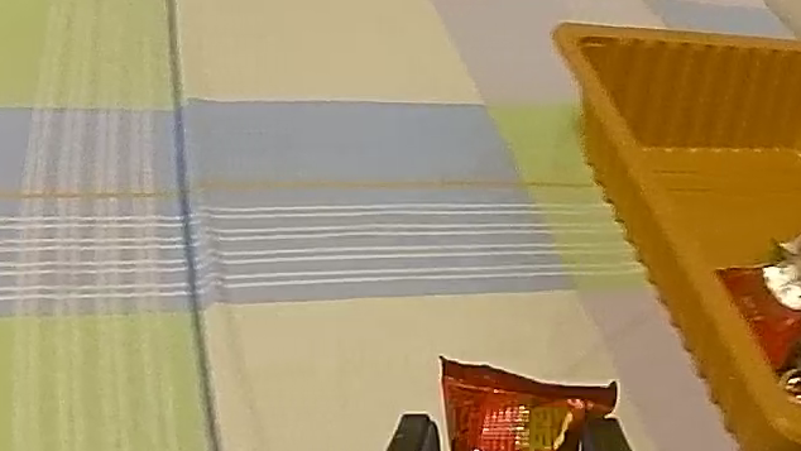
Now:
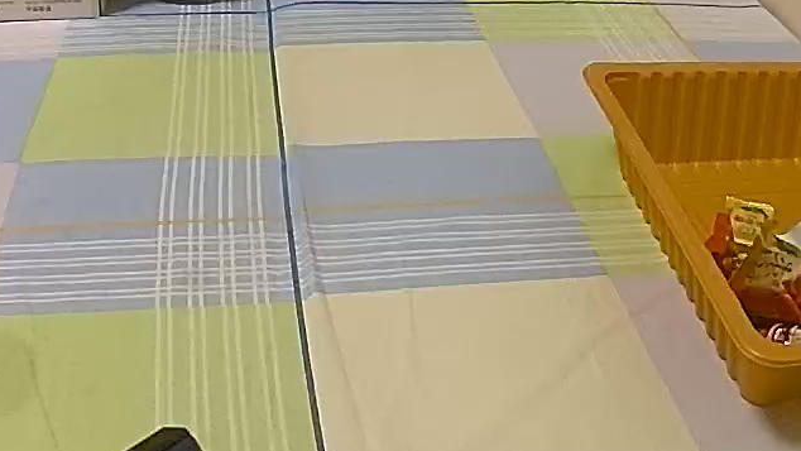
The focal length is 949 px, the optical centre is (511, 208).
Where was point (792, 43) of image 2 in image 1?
[763, 11]
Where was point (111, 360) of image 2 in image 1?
out of view
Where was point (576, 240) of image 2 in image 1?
[536, 240]
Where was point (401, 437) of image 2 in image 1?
out of view
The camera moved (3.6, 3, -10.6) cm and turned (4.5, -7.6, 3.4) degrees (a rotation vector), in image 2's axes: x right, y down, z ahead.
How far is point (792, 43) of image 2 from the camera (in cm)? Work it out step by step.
In image 1: (763, 11)
Lens distortion: too large to triangulate
Depth ≈ 81.4 cm
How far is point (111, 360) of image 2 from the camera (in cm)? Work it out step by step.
In image 1: out of view, so can't triangulate
Depth ≈ 43.9 cm
